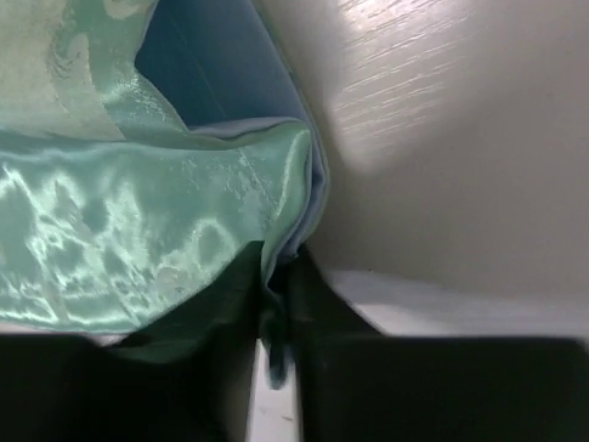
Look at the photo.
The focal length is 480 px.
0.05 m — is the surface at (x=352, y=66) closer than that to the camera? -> no
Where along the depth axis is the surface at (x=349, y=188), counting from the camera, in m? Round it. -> about 0.12 m
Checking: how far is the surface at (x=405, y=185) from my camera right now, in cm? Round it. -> about 11 cm
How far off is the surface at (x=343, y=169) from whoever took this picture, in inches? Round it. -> about 5 in
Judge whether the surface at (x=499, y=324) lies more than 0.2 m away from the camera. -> no
